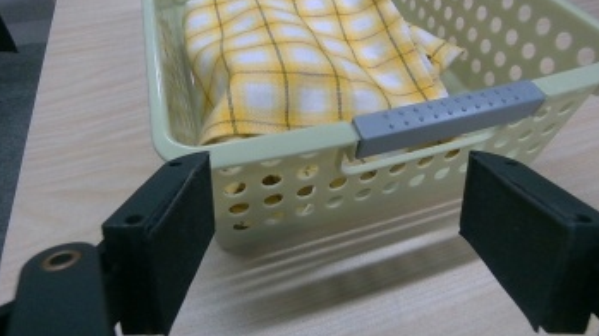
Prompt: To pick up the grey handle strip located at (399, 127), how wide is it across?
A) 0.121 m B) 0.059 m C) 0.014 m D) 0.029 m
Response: C) 0.014 m

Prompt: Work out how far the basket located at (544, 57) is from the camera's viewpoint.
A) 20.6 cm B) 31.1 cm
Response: A) 20.6 cm

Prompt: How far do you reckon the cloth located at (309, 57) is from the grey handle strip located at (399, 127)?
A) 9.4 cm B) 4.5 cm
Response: A) 9.4 cm

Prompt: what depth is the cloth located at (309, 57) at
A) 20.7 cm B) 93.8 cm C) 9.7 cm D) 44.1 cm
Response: A) 20.7 cm

